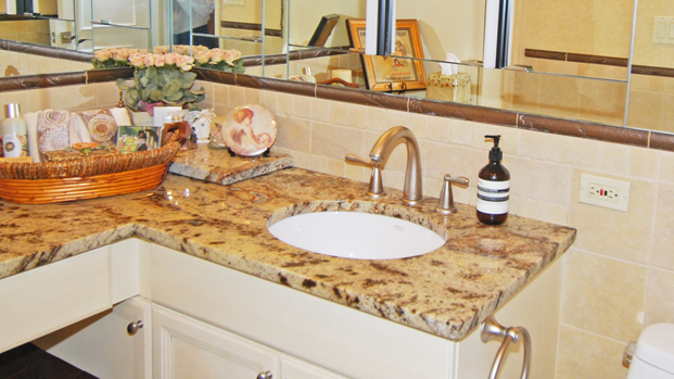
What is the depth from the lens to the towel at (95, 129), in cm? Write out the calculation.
Edge pixels: (80, 128), (117, 128)
Physical size across the line of sight ≈ 9.9 cm
Size in the image = 117 − 80 = 37 px
Focal length ≈ 670 px
Distance from the camera = focal length × physical size ÷ size in the image = 670 × 9.9 ÷ 37 = 179.3 cm
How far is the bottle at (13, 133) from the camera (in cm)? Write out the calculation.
Edge pixels: (12, 103), (15, 157)
Physical size across the line of sight ≈ 13.4 cm
Size in the image = √((15 − 12)² + (157 − 103)²) = 54 px
Distance from the camera = focal length × physical size ÷ size in the image = 670 × 13.4 ÷ 54 = 166.3 cm
